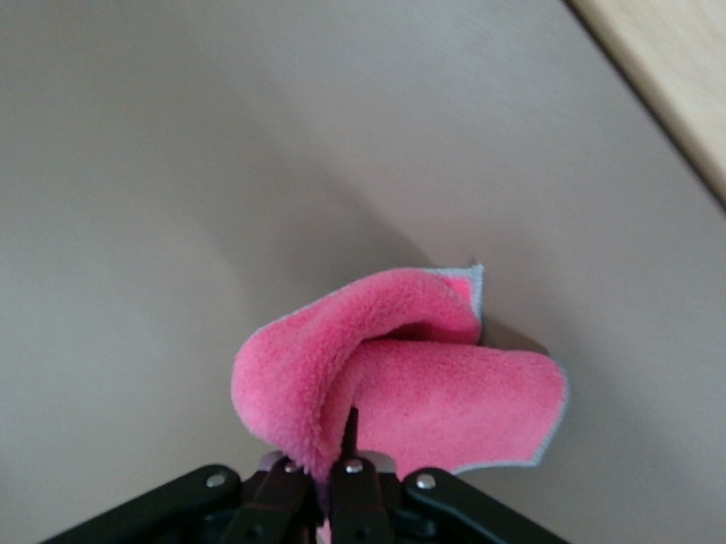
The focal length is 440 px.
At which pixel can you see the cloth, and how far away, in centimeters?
(397, 374), 16.2 centimeters

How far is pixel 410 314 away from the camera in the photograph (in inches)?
6.54

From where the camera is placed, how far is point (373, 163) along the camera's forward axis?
0.220 metres

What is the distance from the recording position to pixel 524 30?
19.1 cm

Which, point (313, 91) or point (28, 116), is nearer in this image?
point (313, 91)

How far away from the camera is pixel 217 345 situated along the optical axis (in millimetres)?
268

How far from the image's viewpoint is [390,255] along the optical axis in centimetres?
22.9

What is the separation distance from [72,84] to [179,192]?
90mm

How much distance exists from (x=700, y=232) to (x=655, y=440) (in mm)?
104

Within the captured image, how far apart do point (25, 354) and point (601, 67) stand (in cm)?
39.4

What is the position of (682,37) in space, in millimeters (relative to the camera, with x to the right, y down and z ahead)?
(124, -92, 170)

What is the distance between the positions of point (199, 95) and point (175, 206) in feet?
0.209

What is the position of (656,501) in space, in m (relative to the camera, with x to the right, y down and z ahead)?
(0.150, 0.117, 0.224)

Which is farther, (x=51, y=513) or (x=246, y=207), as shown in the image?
(x=51, y=513)

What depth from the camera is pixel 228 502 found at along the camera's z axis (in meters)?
0.106

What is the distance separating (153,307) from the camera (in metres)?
0.274

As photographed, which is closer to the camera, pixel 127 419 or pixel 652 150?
pixel 652 150

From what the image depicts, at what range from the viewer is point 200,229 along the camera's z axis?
25.3 centimetres
